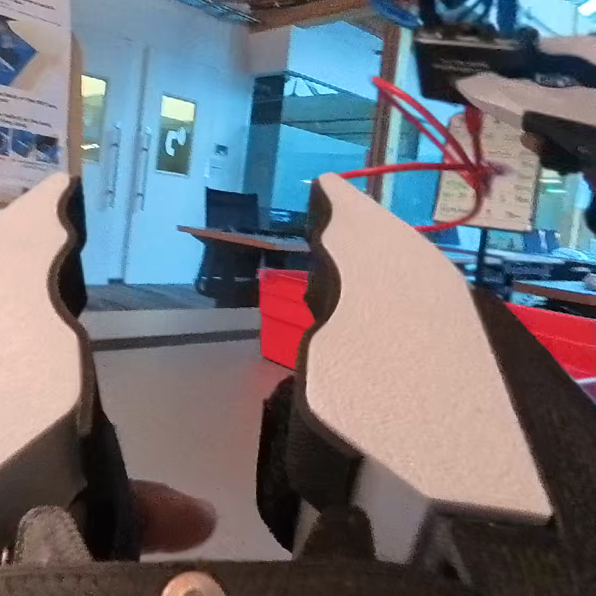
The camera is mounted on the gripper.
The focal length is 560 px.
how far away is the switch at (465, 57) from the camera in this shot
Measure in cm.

I'd estimate 36.2 centimetres.

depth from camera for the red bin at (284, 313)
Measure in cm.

About 64.4 centimetres.

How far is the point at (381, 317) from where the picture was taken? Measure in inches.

About 3.5 inches.

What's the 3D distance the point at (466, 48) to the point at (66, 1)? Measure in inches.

It's about 19.0 inches.

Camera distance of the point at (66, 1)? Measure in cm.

Somewhere near 58.8 centimetres.

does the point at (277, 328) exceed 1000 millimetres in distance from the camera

no

